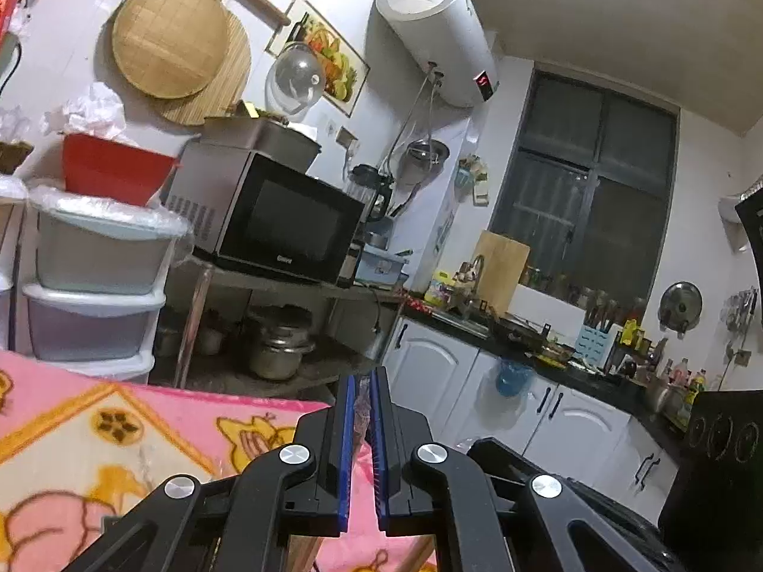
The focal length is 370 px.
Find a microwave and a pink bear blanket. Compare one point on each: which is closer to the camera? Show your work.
Microwave: pixel (255, 212), depth ≈ 83.7 cm
Pink bear blanket: pixel (103, 443), depth ≈ 40.6 cm
Comparison: 40.6 < 83.7
Closer to the camera: pink bear blanket
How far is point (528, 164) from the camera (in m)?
2.221
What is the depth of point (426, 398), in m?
1.737
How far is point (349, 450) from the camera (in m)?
0.082
